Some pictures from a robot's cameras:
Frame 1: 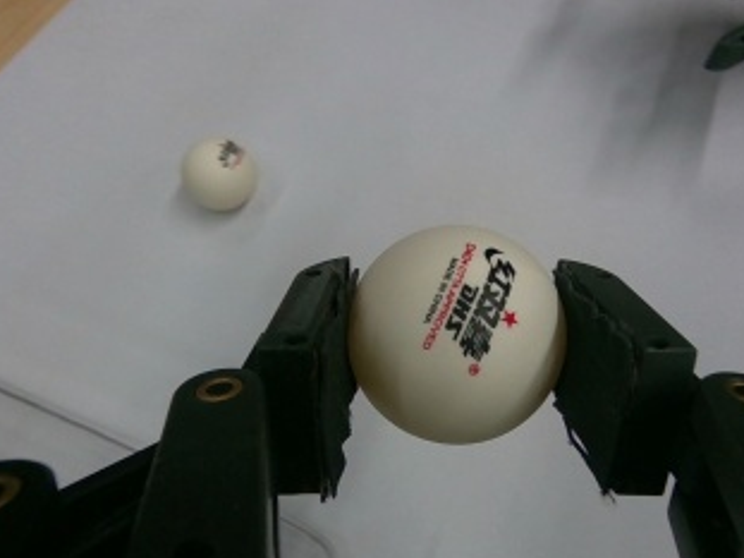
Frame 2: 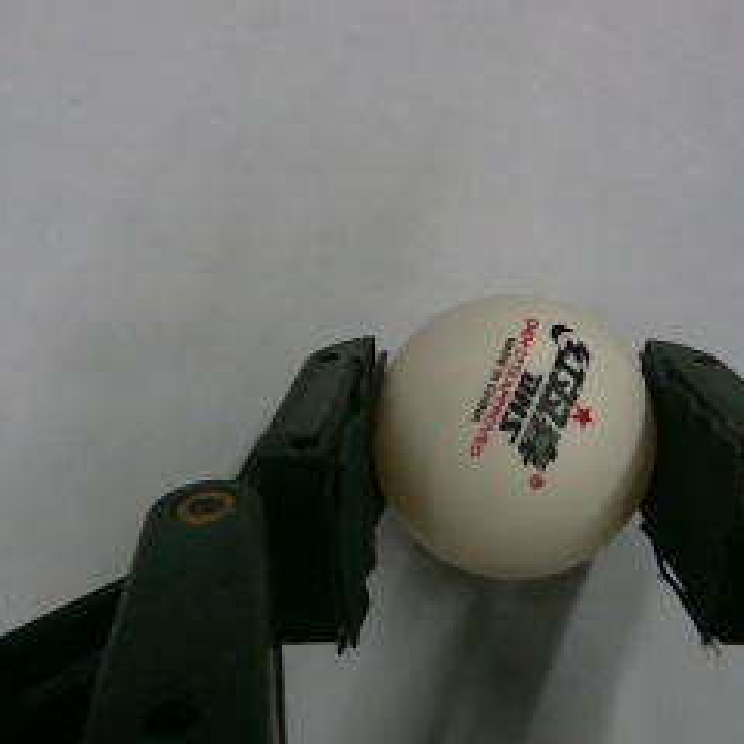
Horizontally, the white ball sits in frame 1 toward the left.
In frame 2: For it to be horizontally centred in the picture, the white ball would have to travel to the left.
